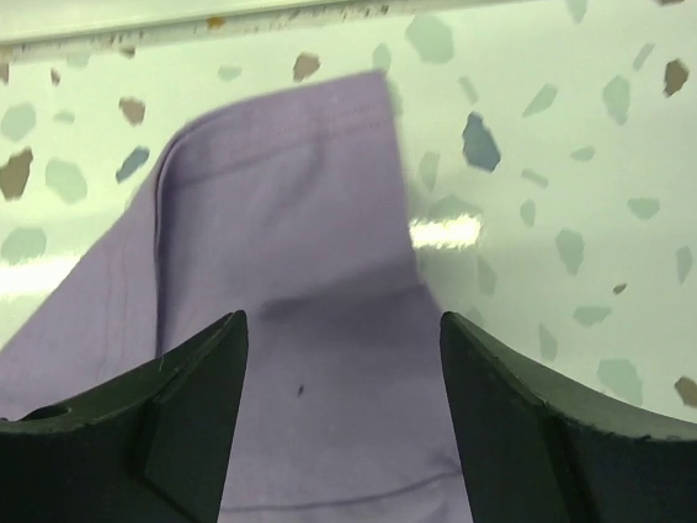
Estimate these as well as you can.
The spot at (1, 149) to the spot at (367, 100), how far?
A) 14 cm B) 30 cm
A) 14 cm
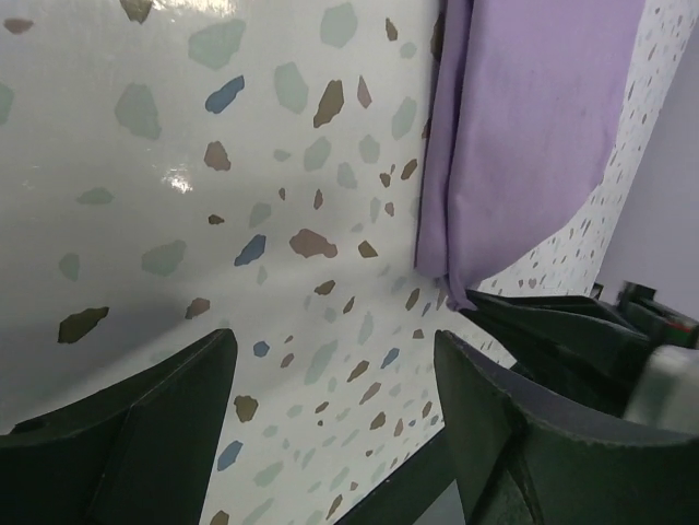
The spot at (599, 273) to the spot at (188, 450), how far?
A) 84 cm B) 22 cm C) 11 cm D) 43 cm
A) 84 cm
